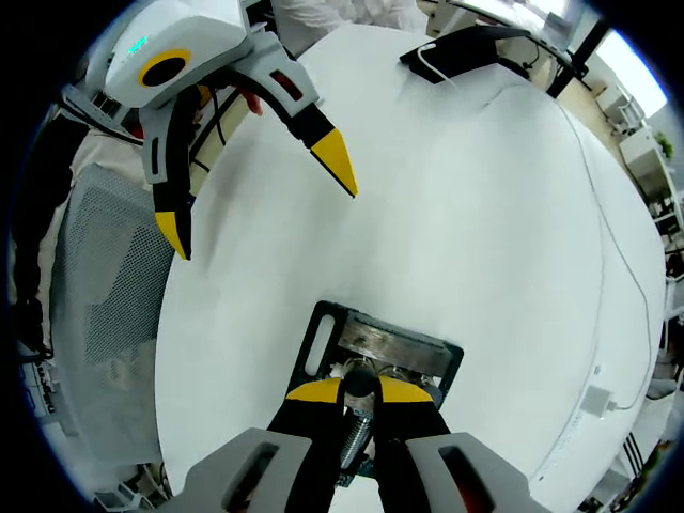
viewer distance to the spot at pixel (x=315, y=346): 0.183 m
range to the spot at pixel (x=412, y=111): 0.209 m
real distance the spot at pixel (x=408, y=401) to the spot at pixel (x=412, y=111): 0.275 m
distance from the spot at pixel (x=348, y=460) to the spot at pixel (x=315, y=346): 0.104 m
